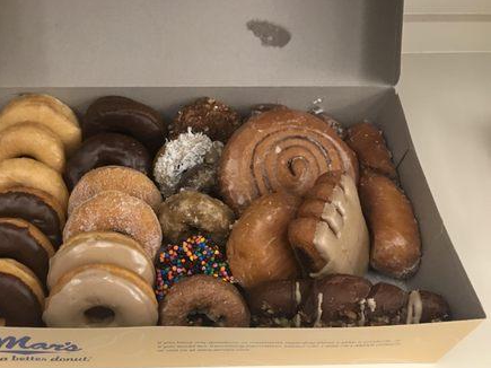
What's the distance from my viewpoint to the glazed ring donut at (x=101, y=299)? 85.6 cm
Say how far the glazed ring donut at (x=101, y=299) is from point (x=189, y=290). 7.8 cm
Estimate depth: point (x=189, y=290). 87.7 cm
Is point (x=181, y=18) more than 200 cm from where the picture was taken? no
